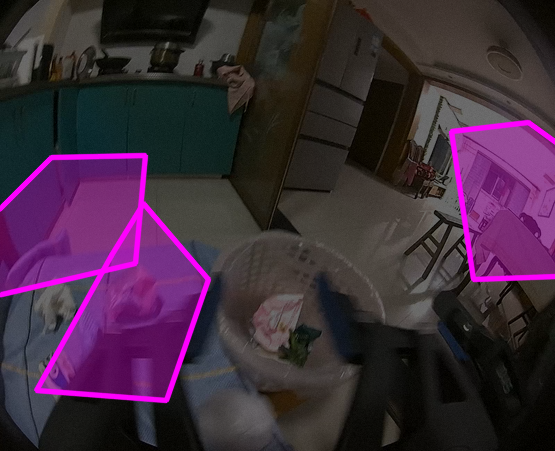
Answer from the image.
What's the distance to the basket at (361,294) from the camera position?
The basket at (361,294) appears at a camera distance of 0.359 m.
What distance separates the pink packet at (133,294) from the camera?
In this image, the depth of the pink packet at (133,294) is roughly 0.215 m.
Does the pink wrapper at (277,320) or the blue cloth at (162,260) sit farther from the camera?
Between the pink wrapper at (277,320) and the blue cloth at (162,260), the more distant from the lens is the pink wrapper.
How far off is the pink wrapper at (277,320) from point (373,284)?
The distance from point (373,284) to the pink wrapper at (277,320) is 0.947 m.
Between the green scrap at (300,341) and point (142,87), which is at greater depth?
Of the green scrap at (300,341) and point (142,87), the one with the larger depth is point (142,87).
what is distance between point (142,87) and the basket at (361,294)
In the real scene, point (142,87) and the basket at (361,294) are separated by 1.577 m, point to point.
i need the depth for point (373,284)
Measured from the camera, point (373,284) is 1.105 m away.
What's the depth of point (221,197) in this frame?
Point (221,197) sits 1.486 m from the camera.
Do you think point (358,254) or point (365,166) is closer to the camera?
Between point (358,254) and point (365,166), the one more in the foreground is point (358,254).
